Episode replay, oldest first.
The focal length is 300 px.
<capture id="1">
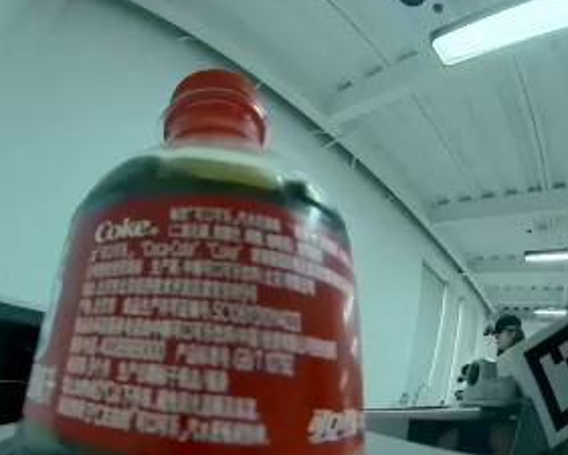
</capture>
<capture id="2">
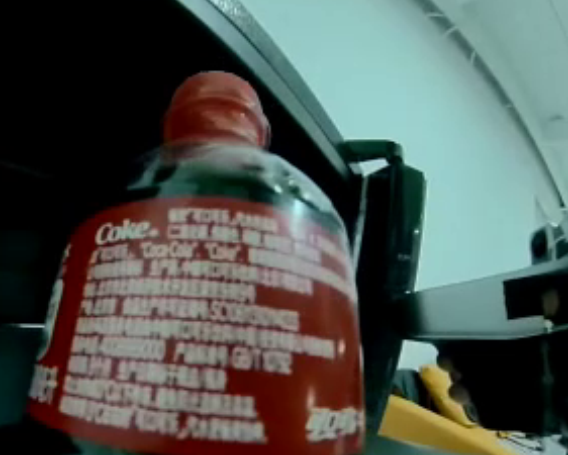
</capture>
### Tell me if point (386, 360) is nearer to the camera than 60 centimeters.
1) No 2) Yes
2) Yes

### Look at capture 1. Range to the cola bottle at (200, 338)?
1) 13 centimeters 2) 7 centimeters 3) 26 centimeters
2) 7 centimeters

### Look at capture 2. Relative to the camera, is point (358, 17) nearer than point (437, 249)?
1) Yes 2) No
1) Yes

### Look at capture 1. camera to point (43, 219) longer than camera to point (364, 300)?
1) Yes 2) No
2) No

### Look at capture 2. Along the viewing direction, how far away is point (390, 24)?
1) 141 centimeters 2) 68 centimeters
1) 141 centimeters

